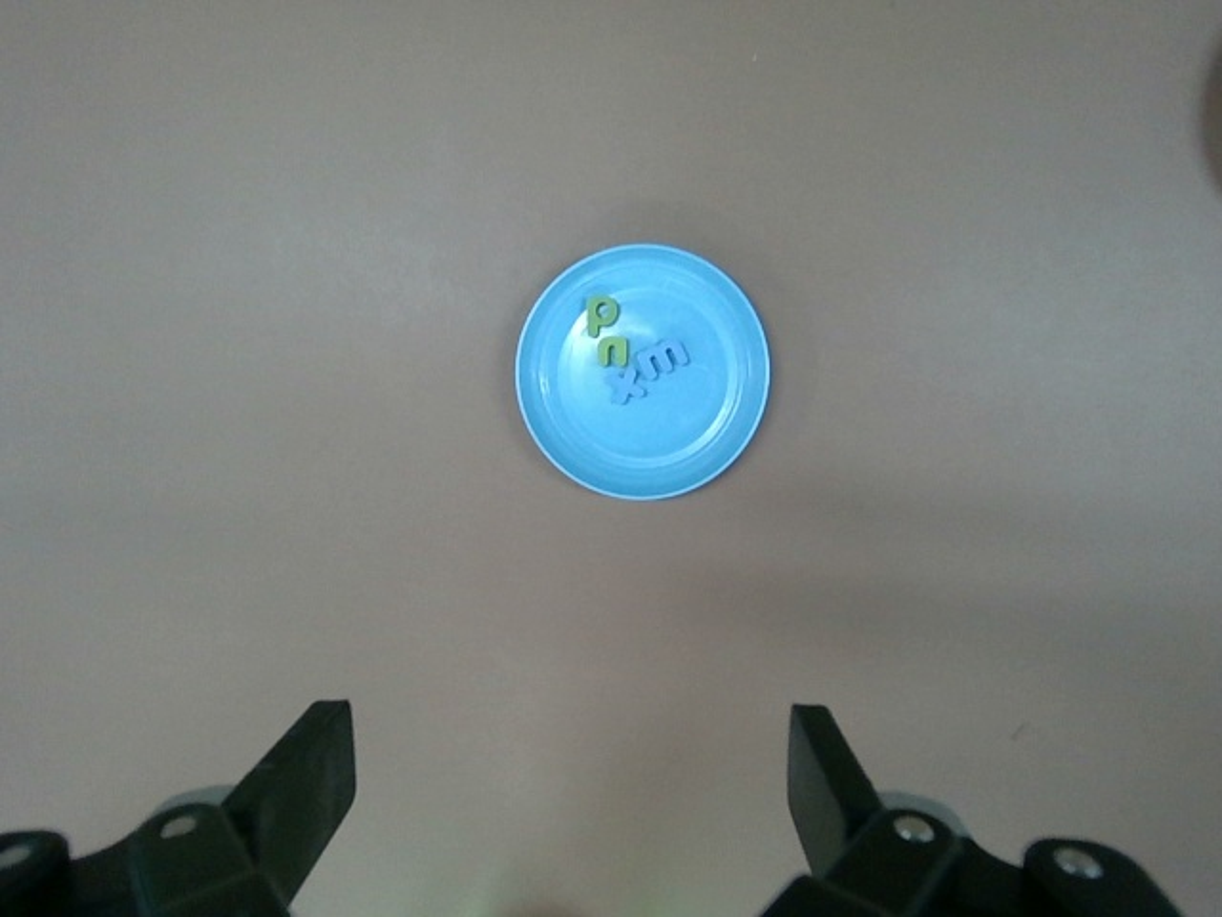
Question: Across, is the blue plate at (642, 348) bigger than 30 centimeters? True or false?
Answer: False

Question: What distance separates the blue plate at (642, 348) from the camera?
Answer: ~59.9 centimeters

